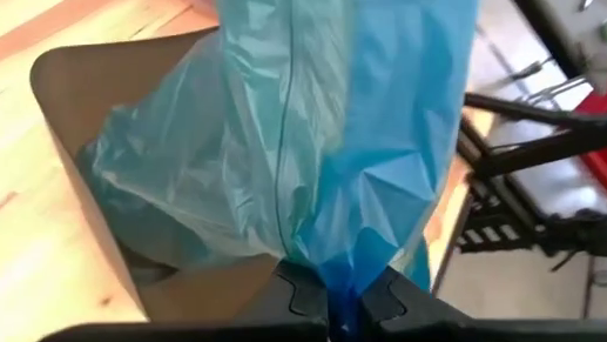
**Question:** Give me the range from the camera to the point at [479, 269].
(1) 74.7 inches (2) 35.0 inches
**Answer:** (1)

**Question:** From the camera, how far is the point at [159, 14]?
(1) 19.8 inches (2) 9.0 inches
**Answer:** (1)

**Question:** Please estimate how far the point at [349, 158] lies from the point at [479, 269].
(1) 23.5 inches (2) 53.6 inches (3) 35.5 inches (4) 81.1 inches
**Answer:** (4)

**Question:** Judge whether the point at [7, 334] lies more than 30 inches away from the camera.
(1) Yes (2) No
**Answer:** (2)

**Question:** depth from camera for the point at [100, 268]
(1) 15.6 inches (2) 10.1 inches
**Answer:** (1)

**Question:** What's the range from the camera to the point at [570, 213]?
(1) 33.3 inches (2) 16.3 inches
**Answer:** (1)

